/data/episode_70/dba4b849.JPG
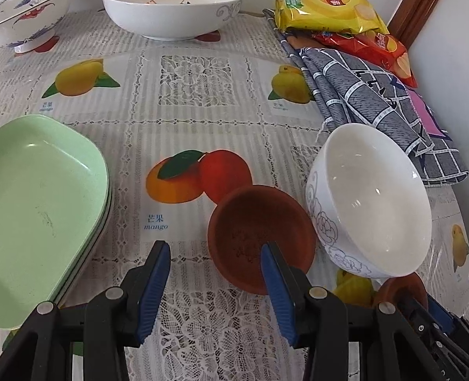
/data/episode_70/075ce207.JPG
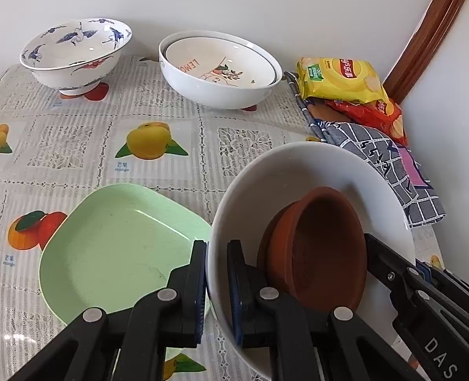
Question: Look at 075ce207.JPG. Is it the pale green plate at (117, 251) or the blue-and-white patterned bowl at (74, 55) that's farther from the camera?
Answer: blue-and-white patterned bowl

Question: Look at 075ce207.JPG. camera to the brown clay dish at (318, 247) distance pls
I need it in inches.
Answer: 5.2

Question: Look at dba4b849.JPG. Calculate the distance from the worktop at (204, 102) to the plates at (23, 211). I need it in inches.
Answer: 7.5

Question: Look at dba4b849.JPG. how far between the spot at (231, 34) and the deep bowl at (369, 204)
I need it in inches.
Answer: 11.6

